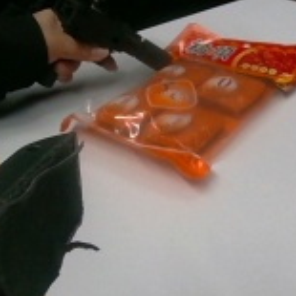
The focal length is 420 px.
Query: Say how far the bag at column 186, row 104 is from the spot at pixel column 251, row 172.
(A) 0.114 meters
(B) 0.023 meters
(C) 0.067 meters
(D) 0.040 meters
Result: (A)
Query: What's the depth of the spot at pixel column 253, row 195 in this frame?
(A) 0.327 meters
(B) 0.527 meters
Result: (A)
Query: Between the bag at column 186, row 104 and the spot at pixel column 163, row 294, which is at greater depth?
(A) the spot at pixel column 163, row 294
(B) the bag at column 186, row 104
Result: (B)
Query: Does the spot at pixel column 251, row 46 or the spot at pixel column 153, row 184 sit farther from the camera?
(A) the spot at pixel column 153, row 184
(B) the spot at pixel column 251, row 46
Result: (B)
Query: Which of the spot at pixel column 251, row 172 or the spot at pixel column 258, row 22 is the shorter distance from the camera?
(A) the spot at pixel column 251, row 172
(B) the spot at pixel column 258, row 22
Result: (A)
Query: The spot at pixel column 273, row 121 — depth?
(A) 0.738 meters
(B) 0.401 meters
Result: (B)
